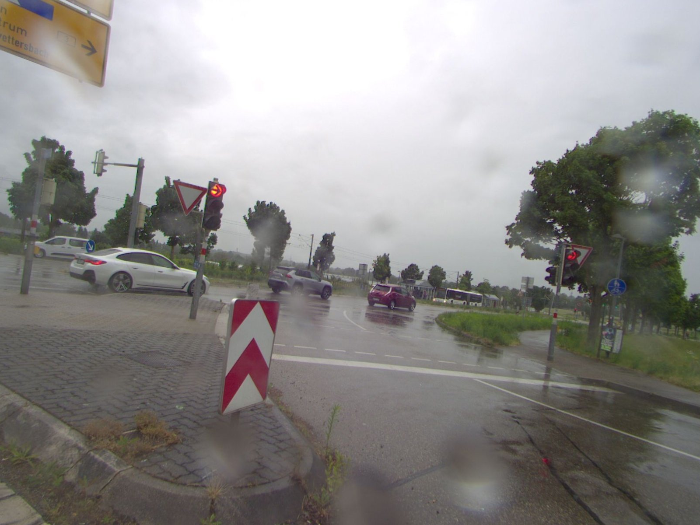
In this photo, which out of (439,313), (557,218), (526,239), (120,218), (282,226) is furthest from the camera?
(120,218)

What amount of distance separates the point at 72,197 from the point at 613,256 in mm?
39534

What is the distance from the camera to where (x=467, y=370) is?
9626 millimetres

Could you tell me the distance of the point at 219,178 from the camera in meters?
10.3

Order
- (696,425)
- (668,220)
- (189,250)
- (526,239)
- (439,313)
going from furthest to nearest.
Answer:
(189,250) → (439,313) → (526,239) → (668,220) → (696,425)

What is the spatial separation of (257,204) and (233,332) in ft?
143

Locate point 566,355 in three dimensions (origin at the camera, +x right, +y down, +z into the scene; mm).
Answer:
(8060, 3340, 16267)

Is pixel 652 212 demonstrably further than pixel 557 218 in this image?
No

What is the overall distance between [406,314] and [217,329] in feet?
55.5

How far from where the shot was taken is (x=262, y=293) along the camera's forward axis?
2323 cm

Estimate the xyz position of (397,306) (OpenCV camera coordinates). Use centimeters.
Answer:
(307, 275, 2844)

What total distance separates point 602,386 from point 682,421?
121 inches

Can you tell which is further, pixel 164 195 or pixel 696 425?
pixel 164 195

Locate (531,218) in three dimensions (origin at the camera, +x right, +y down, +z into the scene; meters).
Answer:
(8.05, -1.86, 19.52)

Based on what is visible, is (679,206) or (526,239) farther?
(526,239)

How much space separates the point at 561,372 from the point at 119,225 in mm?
55890

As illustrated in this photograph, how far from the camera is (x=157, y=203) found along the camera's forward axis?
43.7 meters

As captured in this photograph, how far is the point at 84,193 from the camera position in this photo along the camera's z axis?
38243 mm

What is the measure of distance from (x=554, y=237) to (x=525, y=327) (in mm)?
8157

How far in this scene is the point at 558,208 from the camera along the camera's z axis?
18.8 m

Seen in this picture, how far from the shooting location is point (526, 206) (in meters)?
19.7

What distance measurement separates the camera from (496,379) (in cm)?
909

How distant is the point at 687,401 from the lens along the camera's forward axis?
30.8 feet
